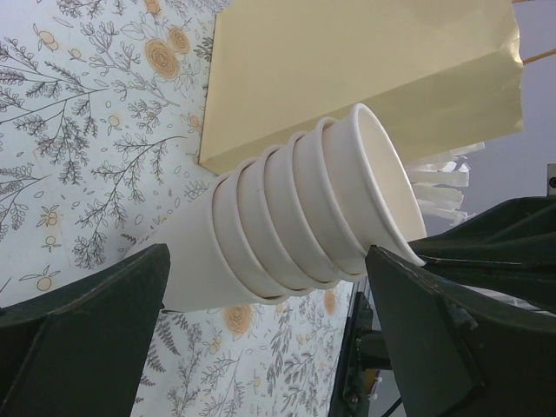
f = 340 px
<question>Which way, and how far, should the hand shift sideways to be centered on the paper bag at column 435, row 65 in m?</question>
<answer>Right by 0.110 metres</answer>
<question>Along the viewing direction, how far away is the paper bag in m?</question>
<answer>0.224 metres</answer>
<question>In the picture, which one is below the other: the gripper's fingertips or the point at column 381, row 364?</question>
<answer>The point at column 381, row 364</answer>
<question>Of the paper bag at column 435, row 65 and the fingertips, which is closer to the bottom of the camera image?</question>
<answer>The fingertips</answer>
